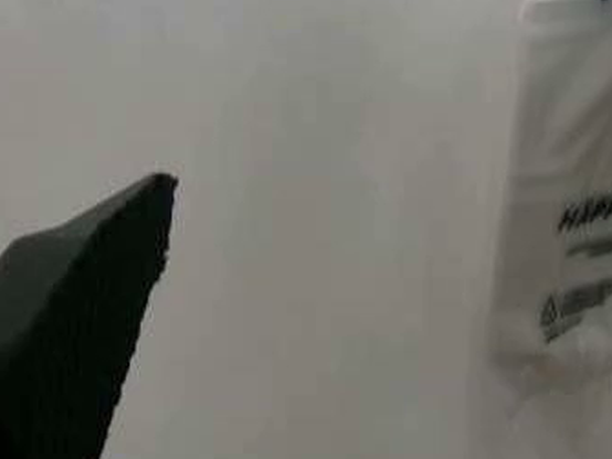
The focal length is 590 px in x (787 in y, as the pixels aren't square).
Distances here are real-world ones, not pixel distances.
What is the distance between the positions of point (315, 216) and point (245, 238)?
59 mm

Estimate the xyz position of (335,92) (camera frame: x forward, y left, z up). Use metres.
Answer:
(0.444, -0.023, 0.077)

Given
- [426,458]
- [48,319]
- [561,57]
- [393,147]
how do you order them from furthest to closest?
[426,458] → [393,147] → [561,57] → [48,319]

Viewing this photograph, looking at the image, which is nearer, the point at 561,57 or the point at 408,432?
the point at 561,57

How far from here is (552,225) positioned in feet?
1.358

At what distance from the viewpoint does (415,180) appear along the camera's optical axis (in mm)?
459

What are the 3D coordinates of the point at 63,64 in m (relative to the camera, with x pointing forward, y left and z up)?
(0.458, 0.182, 0.093)

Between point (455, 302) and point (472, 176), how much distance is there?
3.31 inches

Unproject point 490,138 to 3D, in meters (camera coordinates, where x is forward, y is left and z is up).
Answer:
(0.442, -0.141, 0.052)

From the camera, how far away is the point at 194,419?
54.9cm

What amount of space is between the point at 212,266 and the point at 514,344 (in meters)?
0.245

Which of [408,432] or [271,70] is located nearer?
[271,70]

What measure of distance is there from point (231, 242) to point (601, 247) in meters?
0.290

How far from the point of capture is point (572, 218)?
16.38 inches

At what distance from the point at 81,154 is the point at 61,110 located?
2.9cm

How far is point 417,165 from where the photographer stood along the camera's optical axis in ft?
1.494

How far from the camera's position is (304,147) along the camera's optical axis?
1.507 ft

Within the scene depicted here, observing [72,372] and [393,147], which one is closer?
[72,372]

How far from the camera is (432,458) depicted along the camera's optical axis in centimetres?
54.1

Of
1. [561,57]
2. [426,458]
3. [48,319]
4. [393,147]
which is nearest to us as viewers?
[48,319]

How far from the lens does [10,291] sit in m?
0.087

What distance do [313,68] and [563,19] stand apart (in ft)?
0.581

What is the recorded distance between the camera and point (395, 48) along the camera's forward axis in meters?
0.430
